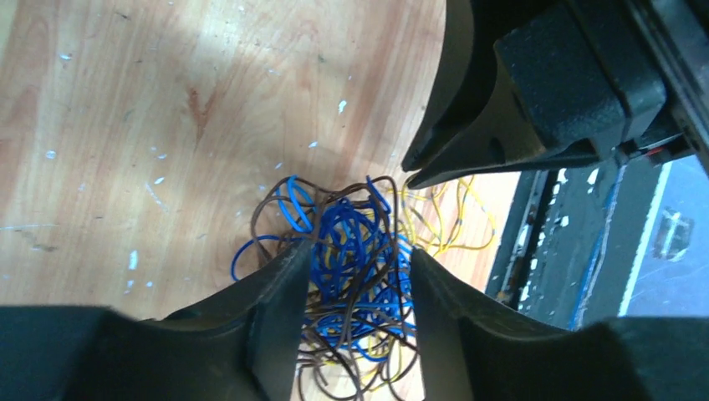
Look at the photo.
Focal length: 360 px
What distance is point (22, 276) from the camera at in cm? Just the number.
=> 14.8
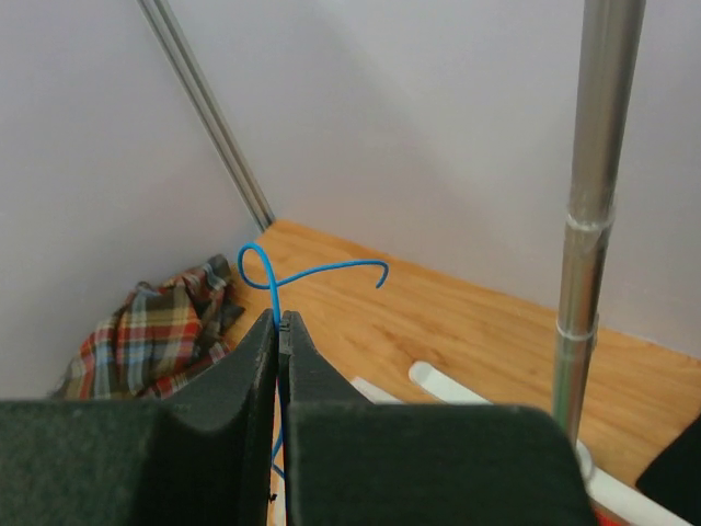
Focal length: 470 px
What distance is point (690, 298) from the camera at in cm? Just the number.
=> 50.9
